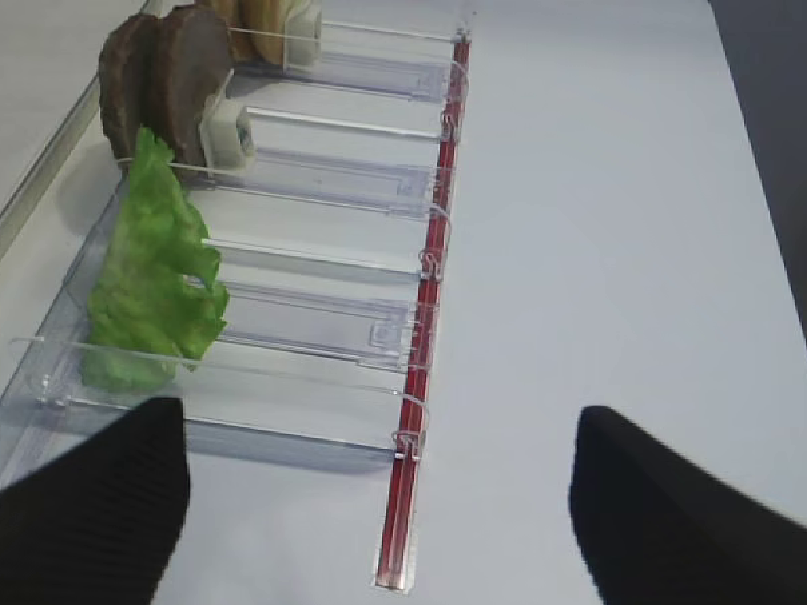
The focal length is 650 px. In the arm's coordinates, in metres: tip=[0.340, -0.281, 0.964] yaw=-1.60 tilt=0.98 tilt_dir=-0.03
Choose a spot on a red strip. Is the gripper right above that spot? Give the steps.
Red strip: pixel (420, 394)
Going straight down, the gripper lands at: (383, 603)
Error right in the image ≈ 0.017 m
Error up in the image ≈ 0.093 m
Image right, in the arm's axes = (cos(yaw), sin(yaw)) = (cos(-1.60), sin(-1.60)) = (-0.029, -1.000)
Image up, in the arm's axes = (-sin(yaw), cos(yaw)) = (1.000, -0.029)
Move = error right × image right + error up × image up = 0.017 × (-0.029, -1.000) + 0.093 × (1.000, -0.029) = (0.093, -0.020) m
Goal = tip + move = (0.340, -0.281) + (0.093, -0.020) = (0.433, -0.301) m
Distance to move = √(0.093² + (-0.020)²) = 0.095 m
Lined up (within 0.02 m)? 0.095 ≥ 0.02, so no
